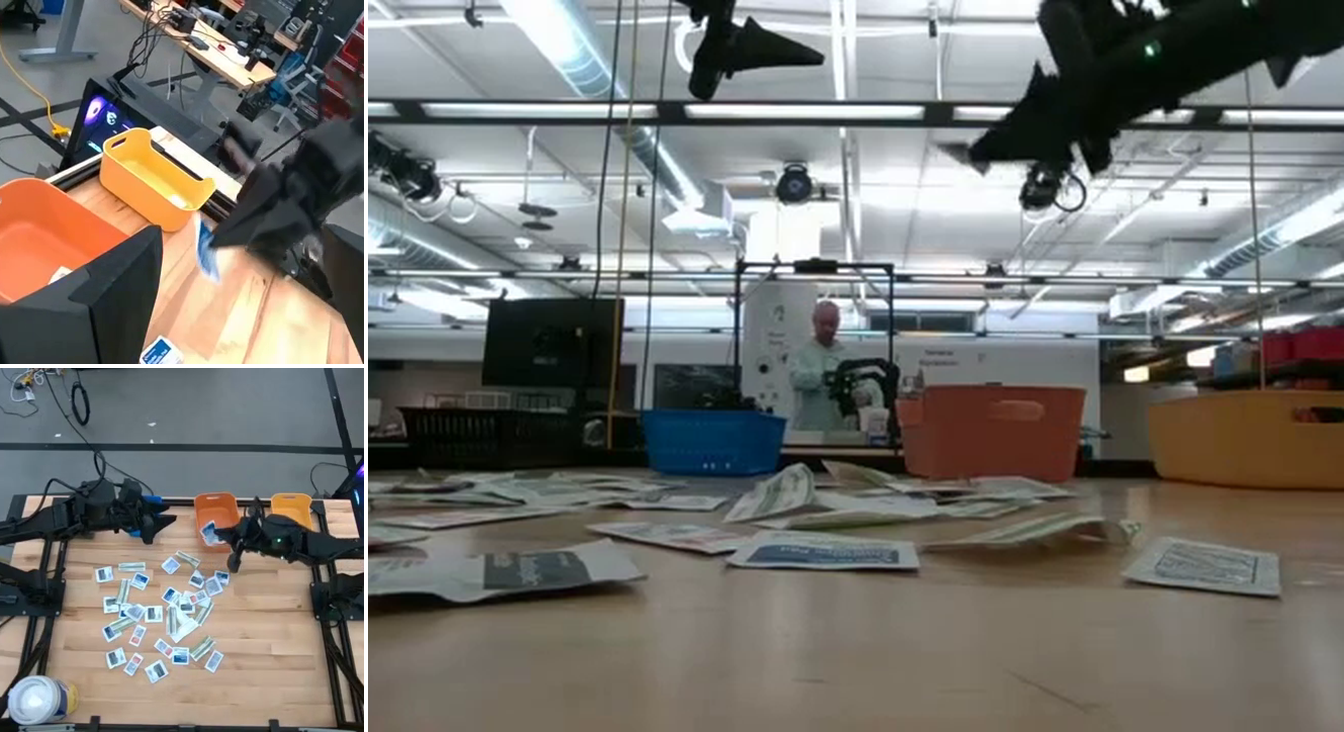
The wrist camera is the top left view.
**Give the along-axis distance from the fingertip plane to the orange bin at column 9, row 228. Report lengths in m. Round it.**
0.30 m.

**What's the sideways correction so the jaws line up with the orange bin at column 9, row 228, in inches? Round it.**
Left: 11 in.

